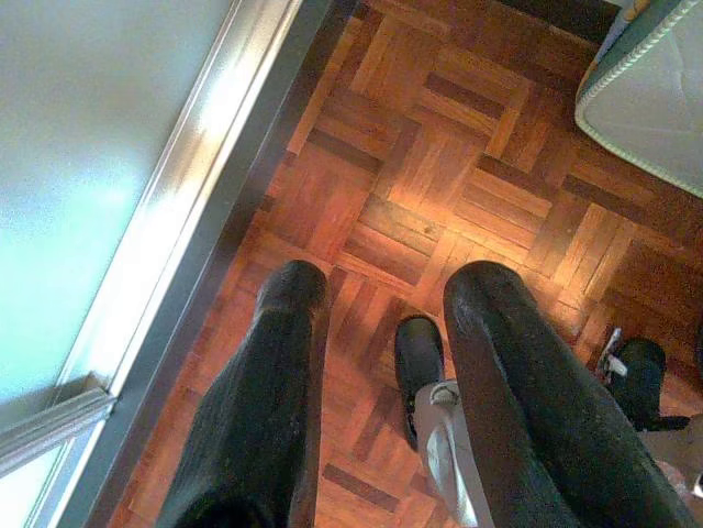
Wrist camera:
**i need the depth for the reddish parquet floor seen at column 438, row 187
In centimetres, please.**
65.3cm.

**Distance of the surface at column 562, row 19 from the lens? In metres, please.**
0.625m.

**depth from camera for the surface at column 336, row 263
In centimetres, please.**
66.8cm.

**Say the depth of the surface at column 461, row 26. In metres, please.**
0.644m.

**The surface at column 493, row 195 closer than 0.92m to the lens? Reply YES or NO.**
YES.

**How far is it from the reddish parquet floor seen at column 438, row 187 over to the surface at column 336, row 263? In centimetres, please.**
18.8cm.

